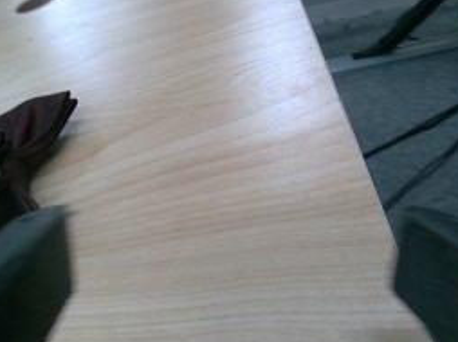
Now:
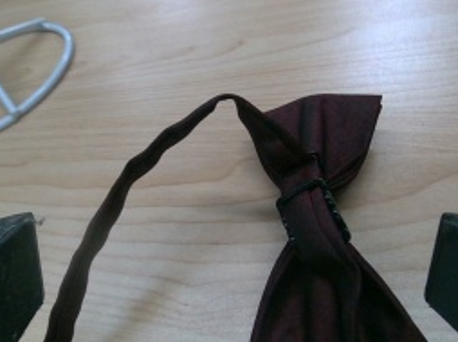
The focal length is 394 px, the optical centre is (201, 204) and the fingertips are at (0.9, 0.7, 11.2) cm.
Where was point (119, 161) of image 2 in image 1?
out of view
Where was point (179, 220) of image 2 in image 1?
out of view
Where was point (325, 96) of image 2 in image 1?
[37, 98]
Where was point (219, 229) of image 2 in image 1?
out of view
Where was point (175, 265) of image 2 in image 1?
out of view
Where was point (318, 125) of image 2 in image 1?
[26, 117]
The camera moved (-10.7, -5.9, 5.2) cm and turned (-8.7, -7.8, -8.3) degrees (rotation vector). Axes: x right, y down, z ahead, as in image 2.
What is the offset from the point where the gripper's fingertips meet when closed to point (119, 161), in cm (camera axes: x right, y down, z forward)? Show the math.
Match in image 1: out of view, so can't triangulate
Depth by eye ≈ 21.4 cm
Right of the camera = (x − centre x) × depth ÷ focal length = (119 − 201) × 21.4 ÷ 394 = -4.5 cm
Down from the camera = (y − centre y) × depth ÷ focal length = (161 − 204) × 21.4 ÷ 394 = -2.3 cm
Offset = (right, down, depth) − fingertips = (-4.5, -2.3, 21.4) − (0.9, 0.7, 11.2) = (-5.4, -3.0, 10.2) cm
Between the fingers? no
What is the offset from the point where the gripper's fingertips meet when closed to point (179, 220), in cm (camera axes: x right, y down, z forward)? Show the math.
Match in image 1: out of view, so can't triangulate
Depth by eye ≈ 18.0 cm
Right of the camera = (x − centre x) × depth ÷ focal length = (179 − 201) × 18.0 ÷ 394 = -1.0 cm
Down from the camera = (y − centre y) × depth ÷ focal length = (220 − 204) × 18.0 ÷ 394 = 0.7 cm
Offset = (right, down, depth) − fingertips = (-1.0, 0.7, 18.0) − (0.9, 0.7, 11.2) = (-1.9, 0.0, 6.8) cm
Between the fingers? no
